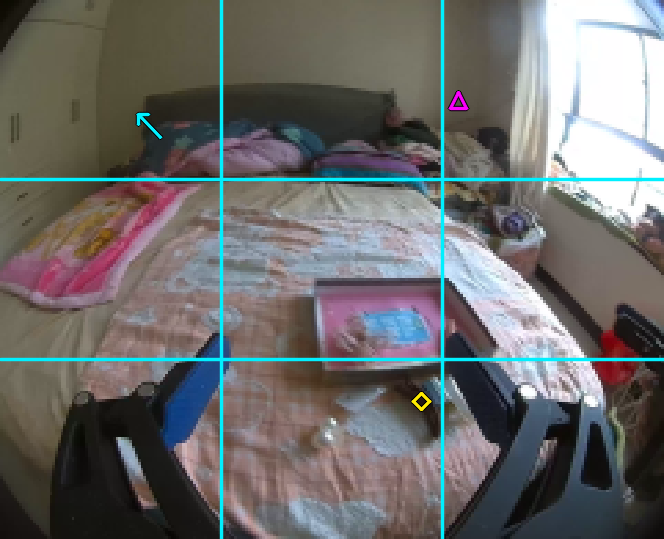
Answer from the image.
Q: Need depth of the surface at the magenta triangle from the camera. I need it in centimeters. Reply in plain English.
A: Roughly 194 cm from the viewpoint.
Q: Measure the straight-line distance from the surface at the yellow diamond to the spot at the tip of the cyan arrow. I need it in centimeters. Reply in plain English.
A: 285 cm
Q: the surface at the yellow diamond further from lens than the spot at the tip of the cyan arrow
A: Nope
